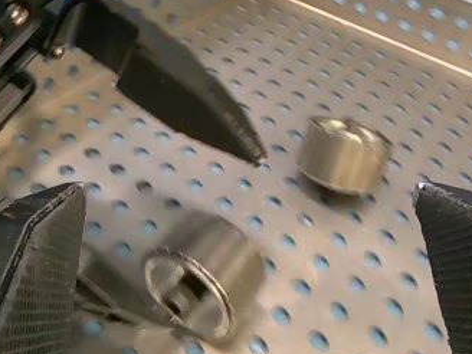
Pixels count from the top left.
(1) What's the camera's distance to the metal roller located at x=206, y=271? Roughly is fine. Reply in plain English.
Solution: Relative to the camera, the metal roller located at x=206, y=271 sits at a depth of 7 in.
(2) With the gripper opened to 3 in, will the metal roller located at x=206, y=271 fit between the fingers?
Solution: Yes.
